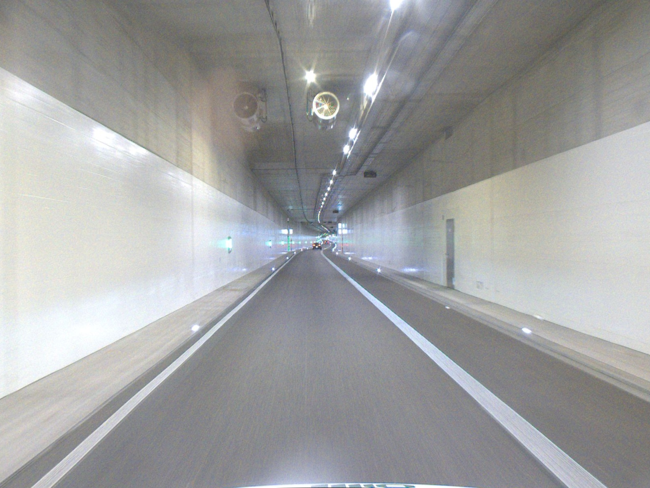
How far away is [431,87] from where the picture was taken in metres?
14.9

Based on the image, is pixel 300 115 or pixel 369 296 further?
pixel 300 115

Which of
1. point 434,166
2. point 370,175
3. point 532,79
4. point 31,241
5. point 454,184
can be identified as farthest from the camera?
point 370,175

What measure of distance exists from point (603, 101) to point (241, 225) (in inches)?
768

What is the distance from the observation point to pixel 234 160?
1006 inches

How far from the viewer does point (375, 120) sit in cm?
1873

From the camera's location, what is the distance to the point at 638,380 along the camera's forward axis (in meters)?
7.43

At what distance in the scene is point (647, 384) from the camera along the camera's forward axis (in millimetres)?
7205

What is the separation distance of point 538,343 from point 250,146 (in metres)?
20.8

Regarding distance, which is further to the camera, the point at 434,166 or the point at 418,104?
the point at 434,166

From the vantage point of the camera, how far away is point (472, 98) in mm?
16835

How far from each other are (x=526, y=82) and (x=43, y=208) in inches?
409

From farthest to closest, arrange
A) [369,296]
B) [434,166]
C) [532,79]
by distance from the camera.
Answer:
[434,166] > [369,296] > [532,79]

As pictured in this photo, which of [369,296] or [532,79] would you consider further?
[369,296]

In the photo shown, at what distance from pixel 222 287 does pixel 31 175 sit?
14.8m

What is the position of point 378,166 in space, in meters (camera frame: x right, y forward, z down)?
(2.65, 32.22, -3.62)

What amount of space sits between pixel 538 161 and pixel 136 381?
9.22 m

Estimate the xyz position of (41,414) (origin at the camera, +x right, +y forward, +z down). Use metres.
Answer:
(-2.53, 5.88, 1.45)

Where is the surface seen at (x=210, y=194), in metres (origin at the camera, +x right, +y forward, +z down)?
(-3.39, 19.48, -1.41)

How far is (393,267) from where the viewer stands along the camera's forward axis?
120 feet

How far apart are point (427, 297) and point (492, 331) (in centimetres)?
711

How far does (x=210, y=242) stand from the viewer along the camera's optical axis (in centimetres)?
1930

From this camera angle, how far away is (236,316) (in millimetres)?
13902
